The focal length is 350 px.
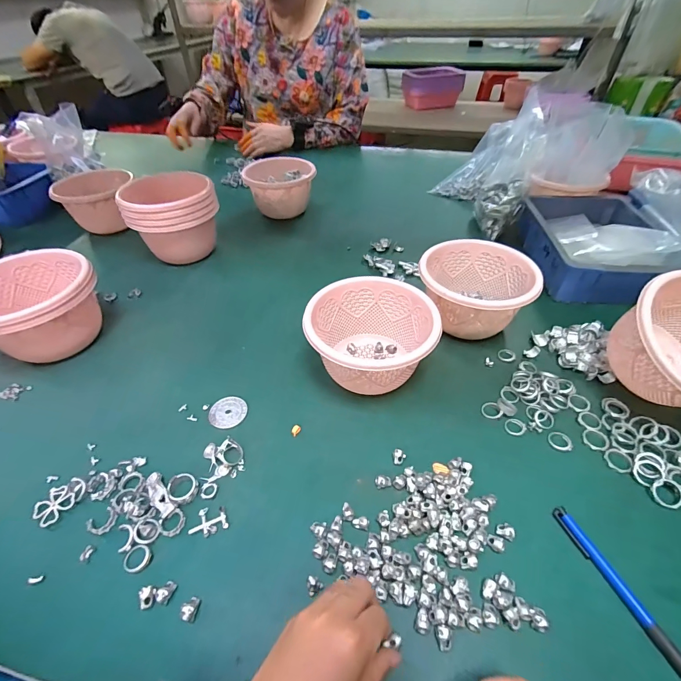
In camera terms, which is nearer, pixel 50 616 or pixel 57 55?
pixel 50 616

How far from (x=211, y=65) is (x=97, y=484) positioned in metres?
1.190

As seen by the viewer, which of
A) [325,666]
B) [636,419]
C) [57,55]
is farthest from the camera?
[57,55]

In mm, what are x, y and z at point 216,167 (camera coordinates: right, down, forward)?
(-340, -472, 965)

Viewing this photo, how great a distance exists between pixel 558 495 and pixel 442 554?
13.0 centimetres

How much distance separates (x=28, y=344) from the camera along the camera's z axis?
432 mm

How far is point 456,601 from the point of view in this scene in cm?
27.2

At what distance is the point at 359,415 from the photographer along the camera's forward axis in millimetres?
404

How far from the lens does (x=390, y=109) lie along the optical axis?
2.051 m

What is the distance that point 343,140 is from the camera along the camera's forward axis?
1.081 meters

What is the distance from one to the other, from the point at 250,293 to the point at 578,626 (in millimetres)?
547

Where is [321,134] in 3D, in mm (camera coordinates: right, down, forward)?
(-57, -604, 1034)

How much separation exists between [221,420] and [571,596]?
35.9cm

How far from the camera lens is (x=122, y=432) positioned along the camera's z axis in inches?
15.63

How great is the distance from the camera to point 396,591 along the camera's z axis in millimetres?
275

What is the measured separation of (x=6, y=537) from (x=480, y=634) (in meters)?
0.407

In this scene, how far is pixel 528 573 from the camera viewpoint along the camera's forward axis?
0.955 feet

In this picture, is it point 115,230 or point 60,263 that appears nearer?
point 60,263

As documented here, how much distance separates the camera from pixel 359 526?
312 millimetres

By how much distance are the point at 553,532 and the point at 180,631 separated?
313mm

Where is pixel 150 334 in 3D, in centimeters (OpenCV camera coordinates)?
(-27.8, -0.9, 51.6)

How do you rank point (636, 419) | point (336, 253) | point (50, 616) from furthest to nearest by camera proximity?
point (336, 253) > point (636, 419) > point (50, 616)

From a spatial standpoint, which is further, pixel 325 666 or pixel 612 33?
pixel 612 33
